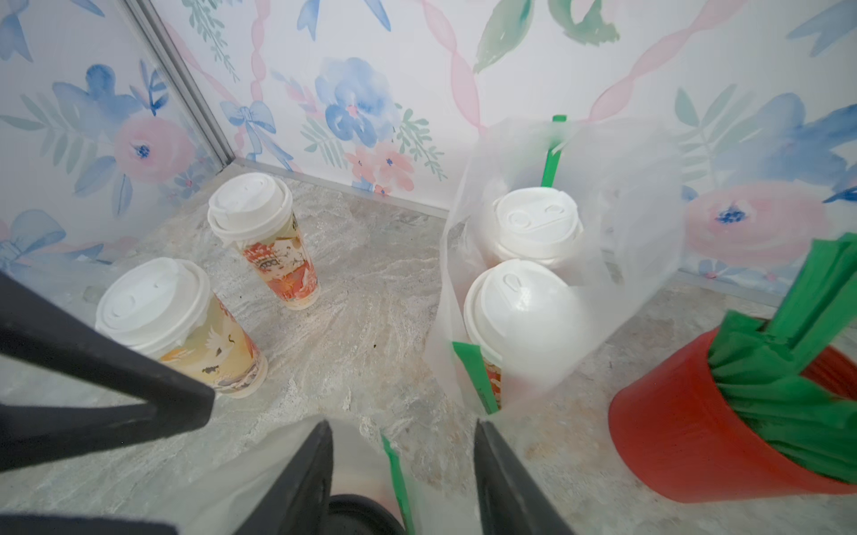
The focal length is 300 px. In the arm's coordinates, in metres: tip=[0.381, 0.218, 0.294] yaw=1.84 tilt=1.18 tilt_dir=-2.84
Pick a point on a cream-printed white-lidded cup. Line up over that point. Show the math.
Cream-printed white-lidded cup: at (251, 216)
Spot straight below the gripper: (430, 513)
Gap right in the picture: about -0.172 m
Gap up in the picture: about 0.216 m
Picture right, in the arm's axes = (cos(yaw), sin(yaw)) = (cos(1.84), sin(1.84)) = (-0.266, 0.964)
Picture up, in the arm's axes = (-sin(yaw), cos(yaw)) = (-0.964, -0.266)
Move = gap right * picture right + gap up * picture up = -0.172 * (-0.266, 0.964) + 0.216 * (-0.964, -0.266) = (-0.162, -0.223) m
New position = tip + move = (0.381, 0.218) + (-0.162, -0.223) = (0.219, -0.005) m
Distance to move = sqrt((-0.162)^2 + (-0.223)^2) = 0.276 m
Lined up before the move (within 0.02 m)? 0.276 >= 0.02, so no
